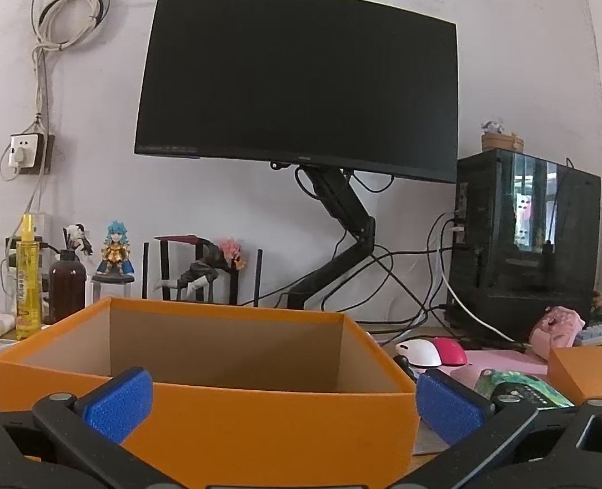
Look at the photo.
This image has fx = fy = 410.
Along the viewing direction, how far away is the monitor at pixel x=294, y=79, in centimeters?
approximately 67.4 cm

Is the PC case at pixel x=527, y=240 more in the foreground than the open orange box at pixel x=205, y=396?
no

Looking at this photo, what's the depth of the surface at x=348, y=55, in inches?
approximately 27.0 in

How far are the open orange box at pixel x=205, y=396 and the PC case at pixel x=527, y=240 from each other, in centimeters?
approximately 83.8 cm

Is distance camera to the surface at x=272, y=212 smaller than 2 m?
yes

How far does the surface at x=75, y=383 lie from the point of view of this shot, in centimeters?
approximately 21.7 cm

